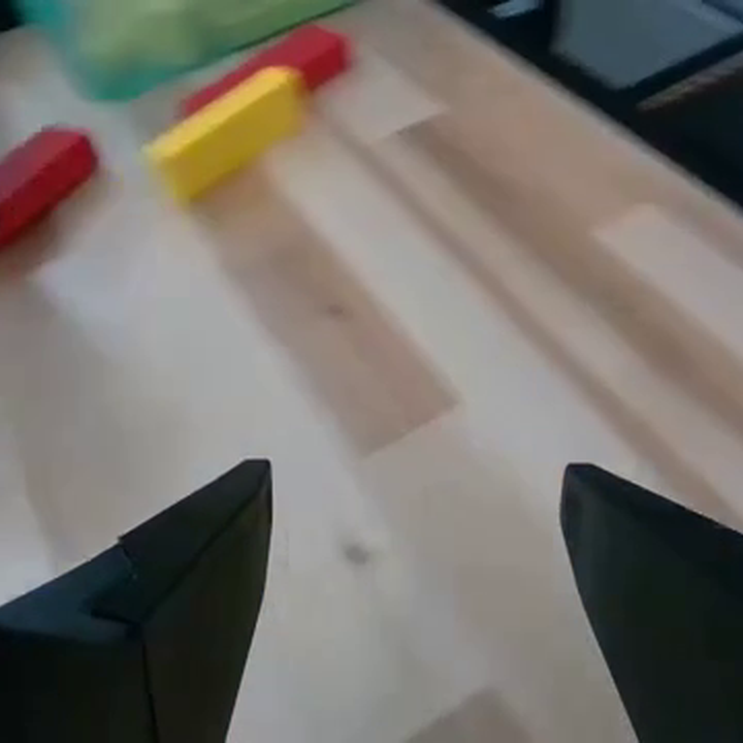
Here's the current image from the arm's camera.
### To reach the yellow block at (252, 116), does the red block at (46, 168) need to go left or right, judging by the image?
Right

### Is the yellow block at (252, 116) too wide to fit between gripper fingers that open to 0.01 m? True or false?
True

